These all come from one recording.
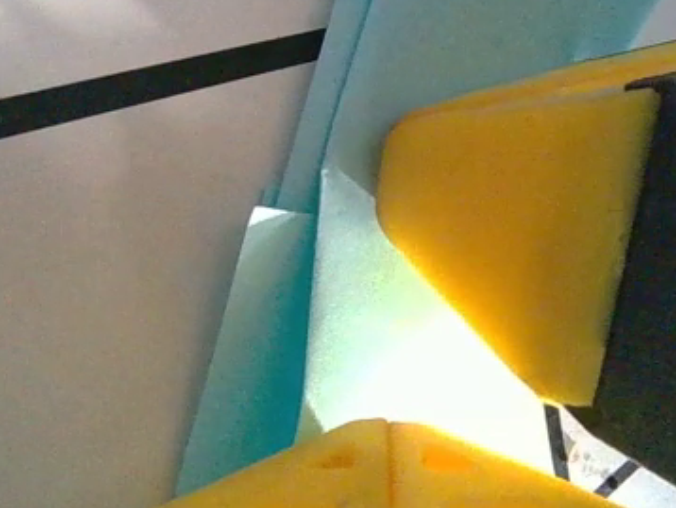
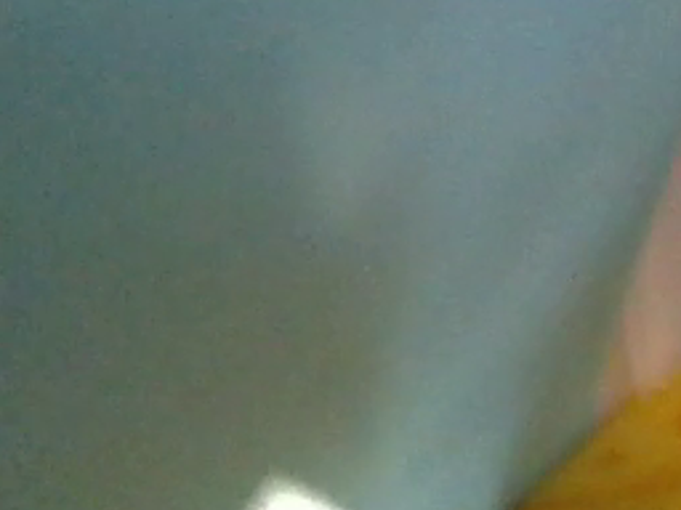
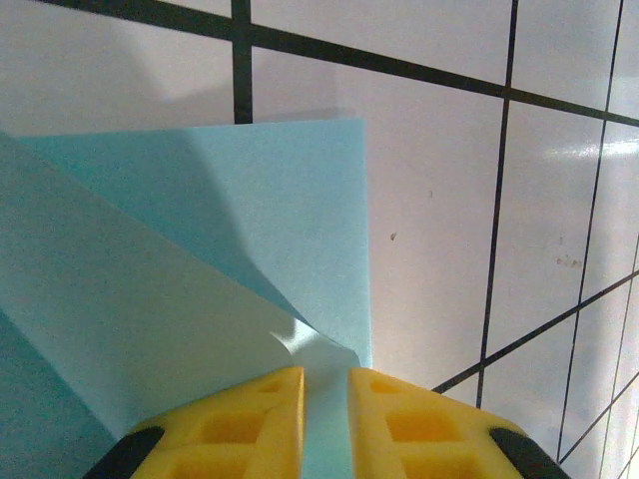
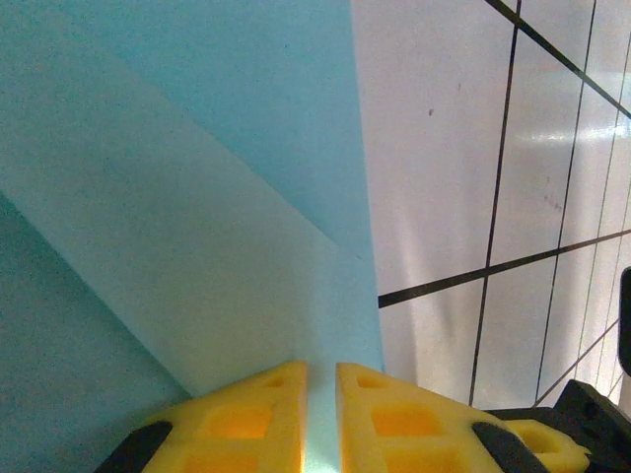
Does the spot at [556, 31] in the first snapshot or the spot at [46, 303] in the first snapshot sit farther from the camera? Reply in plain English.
When the spot at [556, 31] in the first snapshot and the spot at [46, 303] in the first snapshot are compared by camera distance, the farther is the spot at [556, 31] in the first snapshot.
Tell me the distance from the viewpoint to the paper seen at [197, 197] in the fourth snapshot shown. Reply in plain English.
The camera is separated from the paper seen at [197, 197] in the fourth snapshot shown by 0.071 m.
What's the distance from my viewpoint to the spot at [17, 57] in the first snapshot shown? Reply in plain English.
The z-distance from the camera to the spot at [17, 57] in the first snapshot shown is 0.078 m.
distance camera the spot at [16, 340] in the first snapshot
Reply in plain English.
From where the picture was taken, the spot at [16, 340] in the first snapshot is about 0.083 m away.
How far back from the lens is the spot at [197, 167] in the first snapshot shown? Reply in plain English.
The spot at [197, 167] in the first snapshot shown has a depth from the camera of 0.092 m.
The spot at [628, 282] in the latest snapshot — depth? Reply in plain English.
The spot at [628, 282] in the latest snapshot is at a depth of 0.129 m.
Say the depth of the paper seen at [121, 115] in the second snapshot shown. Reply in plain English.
The distance between the lens and the paper seen at [121, 115] in the second snapshot shown is 0.086 m.
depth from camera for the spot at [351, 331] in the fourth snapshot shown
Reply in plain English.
The distance from the camera to the spot at [351, 331] in the fourth snapshot shown is 0.106 m.
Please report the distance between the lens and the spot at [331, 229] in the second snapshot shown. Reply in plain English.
The spot at [331, 229] in the second snapshot shown appears at a camera distance of 0.101 m.
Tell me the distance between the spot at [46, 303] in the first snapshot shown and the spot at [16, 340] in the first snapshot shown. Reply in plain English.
distance from the spot at [46, 303] in the first snapshot shown to the spot at [16, 340] in the first snapshot shown is roughly 0.005 m
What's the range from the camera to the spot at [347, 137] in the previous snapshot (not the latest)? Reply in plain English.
From the lens, the spot at [347, 137] in the previous snapshot (not the latest) is about 0.092 m away.
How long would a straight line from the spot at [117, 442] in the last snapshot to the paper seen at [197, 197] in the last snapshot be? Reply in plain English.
Straight-line distance, the spot at [117, 442] in the last snapshot to the paper seen at [197, 197] in the last snapshot: 0.046 m.
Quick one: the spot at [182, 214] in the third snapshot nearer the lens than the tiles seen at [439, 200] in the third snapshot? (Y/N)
Y.
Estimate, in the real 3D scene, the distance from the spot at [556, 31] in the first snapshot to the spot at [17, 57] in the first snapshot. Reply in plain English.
The estimated distance from the spot at [17, 57] in the first snapshot to the spot at [556, 31] in the first snapshot is 0.088 m.
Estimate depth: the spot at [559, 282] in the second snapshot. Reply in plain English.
From the look of it, the spot at [559, 282] in the second snapshot is 0.124 m from the camera.
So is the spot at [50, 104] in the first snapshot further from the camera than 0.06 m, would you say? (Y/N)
Y.
